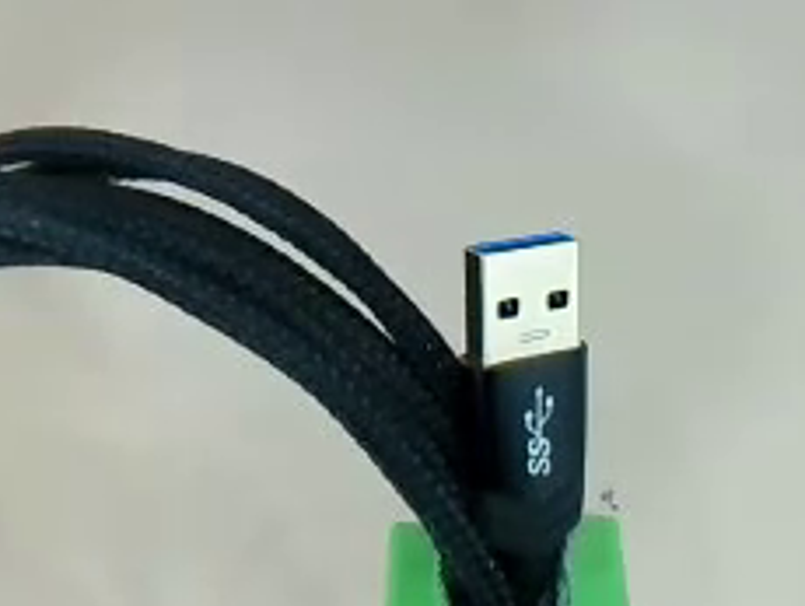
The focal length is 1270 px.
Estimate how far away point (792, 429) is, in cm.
35.9
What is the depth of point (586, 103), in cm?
34.1
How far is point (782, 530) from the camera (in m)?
0.37
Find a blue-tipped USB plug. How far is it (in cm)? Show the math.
Location: (526, 348)
Edges: (478, 415), (586, 407)
Span in pixels = √((586 - 478)² + (415 - 407)²) = 108 px
Actual span ≈ 1.2 cm
Distance = focal length · actual span / span in pixels = 1270 · 1.2 / 108 = 14.1 cm
